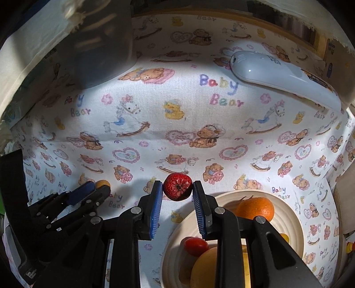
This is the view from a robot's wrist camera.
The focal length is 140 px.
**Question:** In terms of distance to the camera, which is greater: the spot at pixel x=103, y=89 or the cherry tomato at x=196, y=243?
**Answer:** the cherry tomato at x=196, y=243

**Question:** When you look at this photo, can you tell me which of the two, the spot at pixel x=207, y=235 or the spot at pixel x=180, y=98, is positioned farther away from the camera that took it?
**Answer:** the spot at pixel x=180, y=98

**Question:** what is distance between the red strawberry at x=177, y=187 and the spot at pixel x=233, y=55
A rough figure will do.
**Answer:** approximately 5 in

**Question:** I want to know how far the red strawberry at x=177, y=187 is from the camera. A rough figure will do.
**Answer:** approximately 5 in

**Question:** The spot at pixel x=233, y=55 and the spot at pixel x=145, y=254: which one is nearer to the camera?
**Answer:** the spot at pixel x=233, y=55

